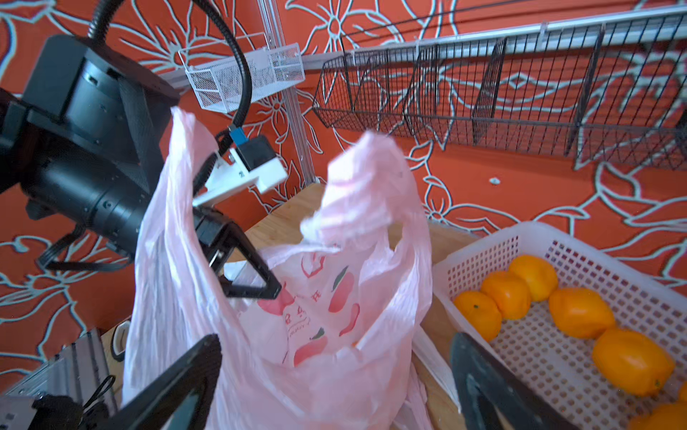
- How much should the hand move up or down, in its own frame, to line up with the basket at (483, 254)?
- Go 18.0 cm down.
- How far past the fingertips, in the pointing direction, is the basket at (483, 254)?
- 30.2 cm in the pointing direction.
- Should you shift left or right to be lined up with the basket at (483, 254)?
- Should be right.
